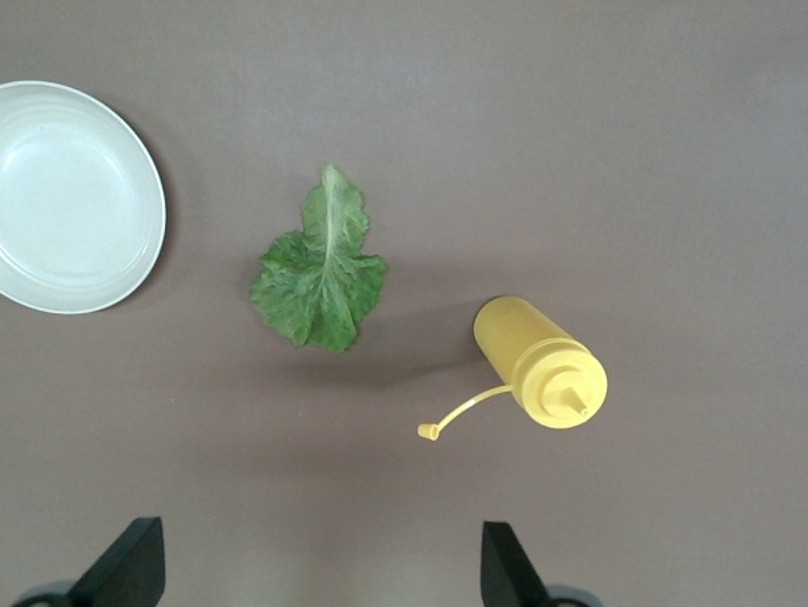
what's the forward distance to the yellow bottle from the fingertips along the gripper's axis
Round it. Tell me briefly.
8 in from the fingertips.
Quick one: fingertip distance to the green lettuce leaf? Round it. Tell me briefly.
Close to 14 in.
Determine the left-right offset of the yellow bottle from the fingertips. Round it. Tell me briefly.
6 in to the right or so.
